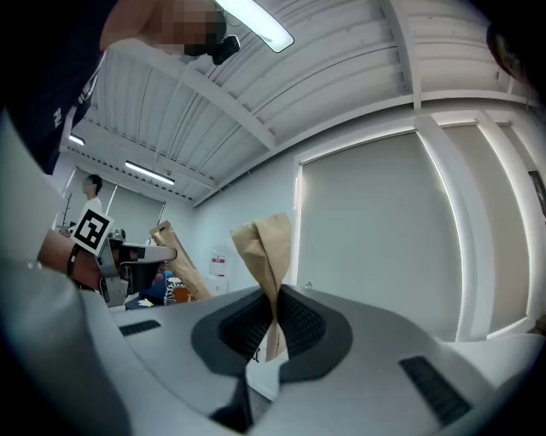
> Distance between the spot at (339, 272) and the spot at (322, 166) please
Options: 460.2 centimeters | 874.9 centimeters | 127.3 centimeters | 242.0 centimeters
127.3 centimeters
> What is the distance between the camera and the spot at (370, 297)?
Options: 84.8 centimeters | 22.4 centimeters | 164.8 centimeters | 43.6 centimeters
84.8 centimeters
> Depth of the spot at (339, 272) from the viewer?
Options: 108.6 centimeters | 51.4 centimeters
108.6 centimeters
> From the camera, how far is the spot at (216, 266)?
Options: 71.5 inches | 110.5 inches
71.5 inches
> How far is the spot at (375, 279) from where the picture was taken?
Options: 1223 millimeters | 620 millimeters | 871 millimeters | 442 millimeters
871 millimeters
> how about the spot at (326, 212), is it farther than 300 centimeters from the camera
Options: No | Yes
No
